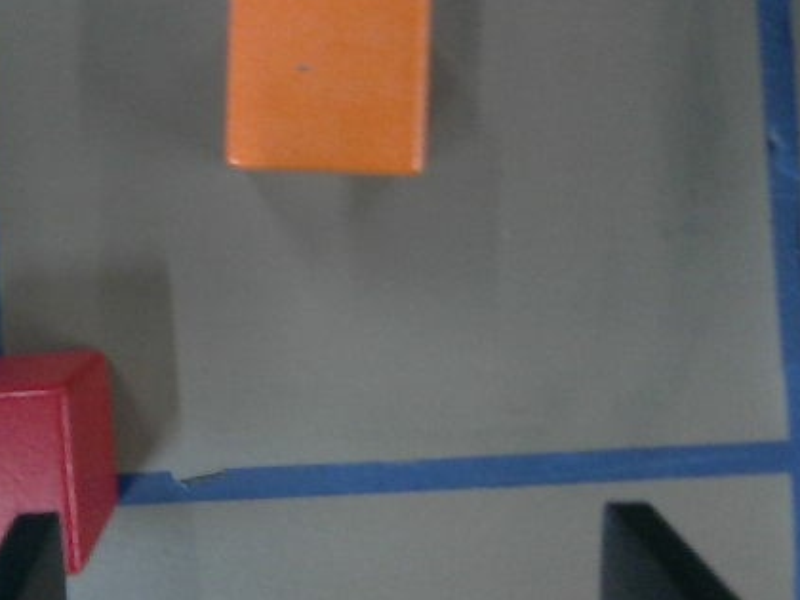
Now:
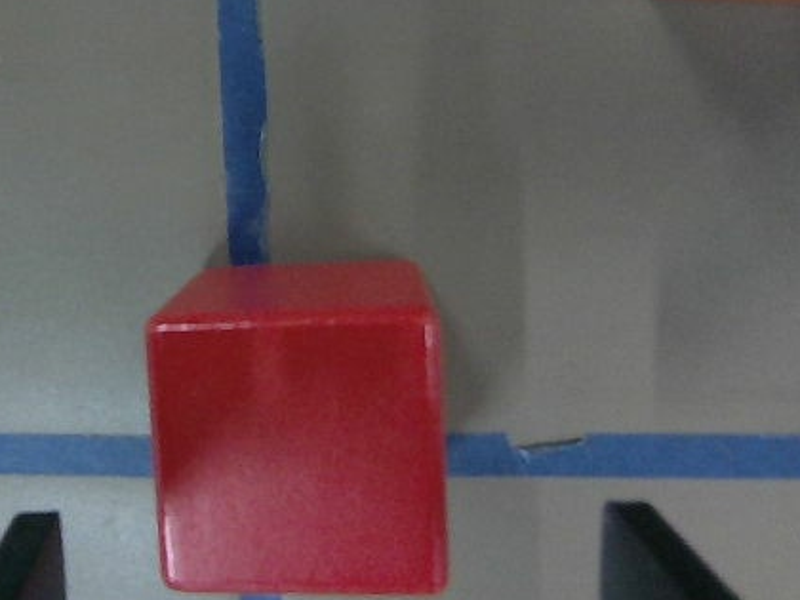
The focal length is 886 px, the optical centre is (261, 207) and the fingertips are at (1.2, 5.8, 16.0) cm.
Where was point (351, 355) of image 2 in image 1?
[18, 417]
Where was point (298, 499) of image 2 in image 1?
out of view
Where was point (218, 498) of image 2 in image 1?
out of view
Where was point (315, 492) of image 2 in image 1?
out of view
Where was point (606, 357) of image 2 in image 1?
[235, 414]
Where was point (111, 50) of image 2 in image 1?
out of view
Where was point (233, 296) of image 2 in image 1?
out of view
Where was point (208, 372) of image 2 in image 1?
out of view
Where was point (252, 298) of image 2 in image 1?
out of view
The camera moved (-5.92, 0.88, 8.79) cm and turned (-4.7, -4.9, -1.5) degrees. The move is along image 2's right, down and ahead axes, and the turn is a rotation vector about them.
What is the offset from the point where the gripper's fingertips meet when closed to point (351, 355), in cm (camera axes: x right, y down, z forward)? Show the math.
In image 1: (18, 417)
Lens distortion: small
With the camera's turn undone = (18, 417) rotated by (4.7, 4.9, 1.5) degrees = (97, 333)
Disparity in x = 97 - 351 = -254 px
Pixels from centre = 97 - 261 = -164 px
Depth = (focal length * move right - pixels from centre * move ahead) / disparity = (886 * (-5.92) - (-164) * 8.79) / (-254) = (-5245.12 - (-1441.56)) / (-254) = -3803.56 / (-254) = 15.0 cm
Right of the camera = (x - centre x) * depth / focal length = (351 - 261) * 15.0 / 886 = 1.5 cm
Down from the camera = (y - centre y) * depth / focal length = (355 - 207) * 15.0 / 886 = 2.5 cm
From the fingertips = (right, down, depth) - fingertips = (1.5, 2.5, 15.0) - (1.2, 5.8, 16.0) = (0.3, -3.3, -1.0) cm
Would closing now pinch that exact spot? no
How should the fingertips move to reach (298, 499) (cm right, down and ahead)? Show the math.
In image 1: out of view, so can't triangulate
Estimated depth: about 15.0 cm
Right of the camera = (x - centre x) * depth / focal length = (298 - 261) * 15.0 / 886 = 0.6 cm
Down from the camera = (y - centre y) * depth / focal length = (499 - 207) * 15.0 / 886 = 4.9 cm
From the fingertips = (right, down, depth) - fingertips = (0.6, 4.9, 15.0) - (1.2, 5.8, 16.0) = (-0.6, -0.9, -1.0) cm
Would closing now pinch that exact spot? yes
